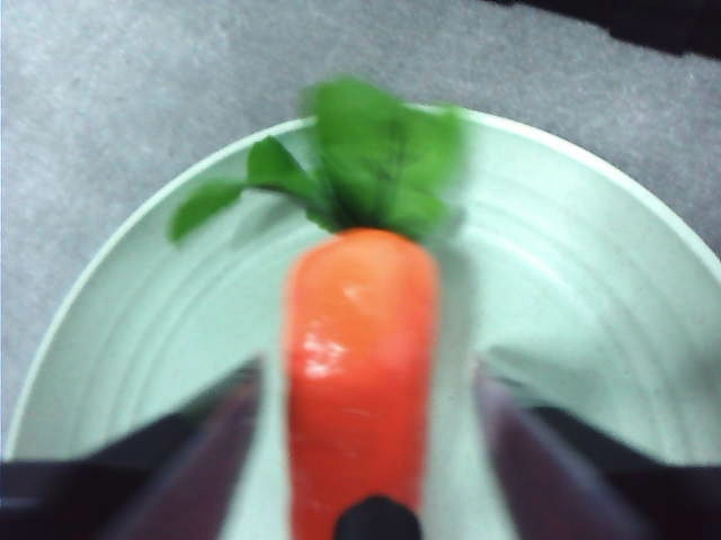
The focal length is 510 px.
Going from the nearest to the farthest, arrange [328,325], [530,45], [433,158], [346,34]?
[328,325]
[433,158]
[530,45]
[346,34]

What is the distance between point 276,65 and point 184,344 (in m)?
0.111

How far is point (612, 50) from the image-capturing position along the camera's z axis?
6.47 inches

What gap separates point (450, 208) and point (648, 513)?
103 millimetres

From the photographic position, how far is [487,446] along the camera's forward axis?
0.398 ft

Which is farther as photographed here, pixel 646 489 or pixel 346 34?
pixel 346 34

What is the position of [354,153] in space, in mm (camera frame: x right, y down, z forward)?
(-4, -30, 133)

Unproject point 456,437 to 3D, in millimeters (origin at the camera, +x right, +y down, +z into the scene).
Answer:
(24, 46, 138)

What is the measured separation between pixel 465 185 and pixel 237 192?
7.3 centimetres

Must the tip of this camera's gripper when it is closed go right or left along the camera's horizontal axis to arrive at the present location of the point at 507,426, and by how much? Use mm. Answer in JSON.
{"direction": "right", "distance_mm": 30}

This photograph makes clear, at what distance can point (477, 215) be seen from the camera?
0.156 metres

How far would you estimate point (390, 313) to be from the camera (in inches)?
4.41

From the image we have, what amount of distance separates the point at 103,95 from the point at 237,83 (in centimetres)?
6.3

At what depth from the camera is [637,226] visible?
0.134 m

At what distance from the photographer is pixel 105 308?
17.5 centimetres

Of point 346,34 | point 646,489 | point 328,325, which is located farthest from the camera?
point 346,34

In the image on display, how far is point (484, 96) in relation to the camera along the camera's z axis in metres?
0.171

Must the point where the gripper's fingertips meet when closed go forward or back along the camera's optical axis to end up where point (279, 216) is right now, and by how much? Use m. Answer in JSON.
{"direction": "forward", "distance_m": 0.042}

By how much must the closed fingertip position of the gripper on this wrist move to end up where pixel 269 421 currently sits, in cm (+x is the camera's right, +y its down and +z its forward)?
(-3.0, 2.0, 2.0)

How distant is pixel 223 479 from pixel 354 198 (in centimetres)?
7.3

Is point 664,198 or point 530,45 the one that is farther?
point 530,45

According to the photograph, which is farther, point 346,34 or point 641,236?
point 346,34

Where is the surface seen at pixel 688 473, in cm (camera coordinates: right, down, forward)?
(3.8, 2.4, 6.0)

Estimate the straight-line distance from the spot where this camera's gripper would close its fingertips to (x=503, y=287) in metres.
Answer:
0.047

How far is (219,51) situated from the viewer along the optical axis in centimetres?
20.7

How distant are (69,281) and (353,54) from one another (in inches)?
5.33

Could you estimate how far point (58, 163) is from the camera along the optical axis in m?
0.210
